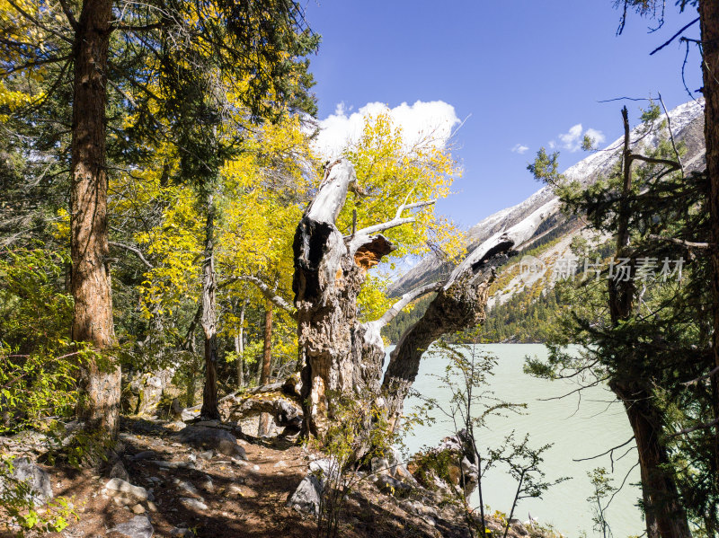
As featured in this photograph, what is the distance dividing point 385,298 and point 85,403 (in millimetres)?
7239

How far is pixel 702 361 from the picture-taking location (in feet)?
12.0

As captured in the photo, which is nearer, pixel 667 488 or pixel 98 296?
pixel 98 296

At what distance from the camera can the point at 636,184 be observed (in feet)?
18.1

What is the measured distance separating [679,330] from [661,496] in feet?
6.40

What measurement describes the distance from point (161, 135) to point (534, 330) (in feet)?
282

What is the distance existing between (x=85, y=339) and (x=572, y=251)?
8.88m

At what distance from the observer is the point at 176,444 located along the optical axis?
16.0 ft

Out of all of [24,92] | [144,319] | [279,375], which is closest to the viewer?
[24,92]

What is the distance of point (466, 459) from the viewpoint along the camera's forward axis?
6.51 metres

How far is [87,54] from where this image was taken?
344 cm

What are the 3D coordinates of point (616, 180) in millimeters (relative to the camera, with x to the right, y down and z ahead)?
(4562, -1566, 6605)

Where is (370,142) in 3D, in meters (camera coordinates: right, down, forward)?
(0.28, -3.19, 9.36)

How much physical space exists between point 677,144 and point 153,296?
10307mm

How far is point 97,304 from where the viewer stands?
3377 mm

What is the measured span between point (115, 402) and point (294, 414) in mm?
3641

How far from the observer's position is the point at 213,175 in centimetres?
501

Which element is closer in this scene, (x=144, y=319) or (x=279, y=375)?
(x=144, y=319)

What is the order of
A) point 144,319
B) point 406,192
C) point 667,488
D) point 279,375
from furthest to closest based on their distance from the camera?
point 279,375
point 144,319
point 406,192
point 667,488

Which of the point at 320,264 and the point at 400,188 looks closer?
the point at 320,264

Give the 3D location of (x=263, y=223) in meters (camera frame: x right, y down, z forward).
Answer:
(-2.15, -1.03, 8.34)

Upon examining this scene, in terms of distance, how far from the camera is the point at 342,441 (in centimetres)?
326

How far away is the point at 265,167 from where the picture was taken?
9.96 m
